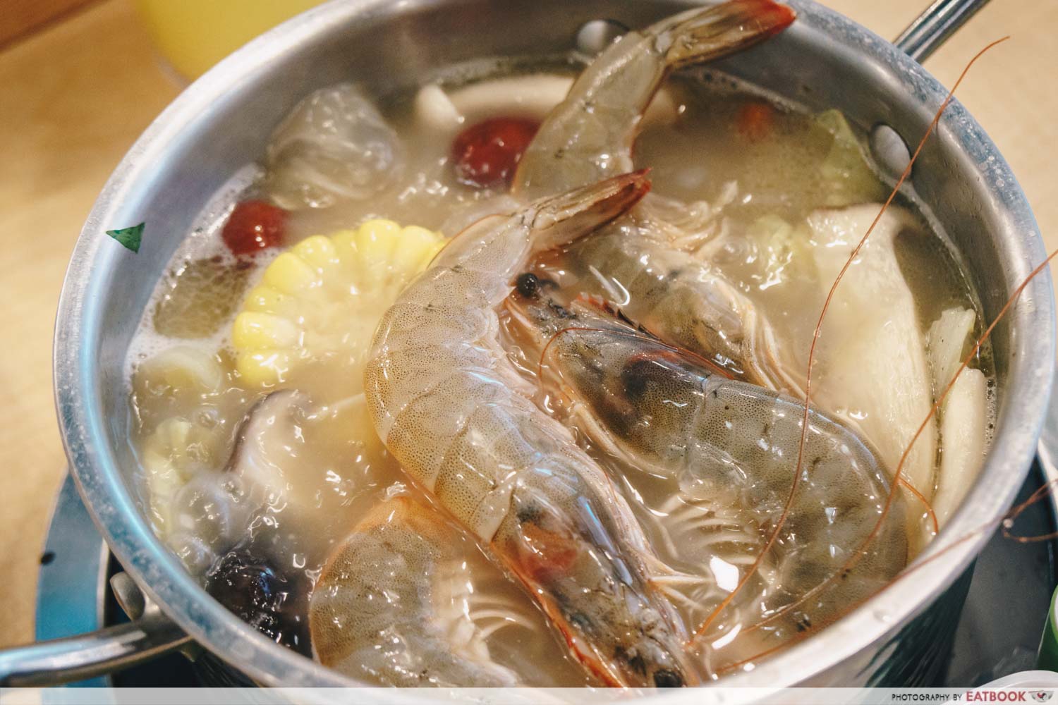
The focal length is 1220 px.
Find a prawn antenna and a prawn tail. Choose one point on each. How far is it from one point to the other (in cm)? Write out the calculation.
Prawn antenna: at (810, 366), depth: about 26.3 cm
Prawn tail: at (585, 209), depth: about 28.5 cm
Gap across the image: about 6.0 cm
Depth gap = 28.5 - 26.3 = 2.2 cm
Distance = sqrt(gap across the image^2 + depth gap^2) = sqrt(6.0^2 + 2.2^2) = 6.4 cm
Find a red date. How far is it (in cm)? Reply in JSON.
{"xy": [491, 150], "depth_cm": 31.7}
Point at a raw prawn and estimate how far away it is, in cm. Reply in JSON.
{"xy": [520, 444], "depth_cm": 25.9}
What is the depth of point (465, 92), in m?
0.33
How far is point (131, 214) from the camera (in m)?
0.27
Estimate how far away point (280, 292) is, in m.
0.29
